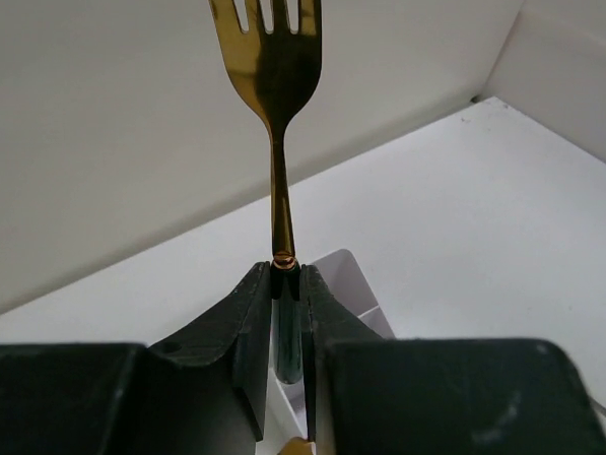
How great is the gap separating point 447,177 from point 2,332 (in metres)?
0.56

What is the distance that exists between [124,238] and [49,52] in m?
0.21

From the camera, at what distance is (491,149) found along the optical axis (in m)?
0.62

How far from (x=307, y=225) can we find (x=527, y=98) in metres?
0.47

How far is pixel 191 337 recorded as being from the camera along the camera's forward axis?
80mm

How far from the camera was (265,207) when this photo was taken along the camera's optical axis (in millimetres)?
508

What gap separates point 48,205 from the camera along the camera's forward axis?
1.152 ft

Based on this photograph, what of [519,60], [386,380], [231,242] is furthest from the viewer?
[519,60]

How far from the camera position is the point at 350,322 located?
0.292 ft

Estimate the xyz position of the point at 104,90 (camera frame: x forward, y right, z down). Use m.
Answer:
(0.312, -0.158, -0.108)

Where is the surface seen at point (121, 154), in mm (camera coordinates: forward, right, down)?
(362, -167, -67)

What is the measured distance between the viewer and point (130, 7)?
11.10 inches

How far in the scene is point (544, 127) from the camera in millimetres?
665

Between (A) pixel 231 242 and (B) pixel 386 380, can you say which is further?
(A) pixel 231 242

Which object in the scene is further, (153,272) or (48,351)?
(153,272)

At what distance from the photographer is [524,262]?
0.48m

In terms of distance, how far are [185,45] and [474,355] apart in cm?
35.3

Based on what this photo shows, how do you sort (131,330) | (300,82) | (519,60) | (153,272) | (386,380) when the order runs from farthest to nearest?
(519,60), (153,272), (131,330), (300,82), (386,380)

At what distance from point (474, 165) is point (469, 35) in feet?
0.62

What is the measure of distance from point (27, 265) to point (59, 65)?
0.21 metres

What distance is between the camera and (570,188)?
57.1cm

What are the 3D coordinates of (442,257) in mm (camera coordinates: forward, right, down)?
(476, 167, 36)

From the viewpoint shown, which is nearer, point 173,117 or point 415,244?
point 173,117
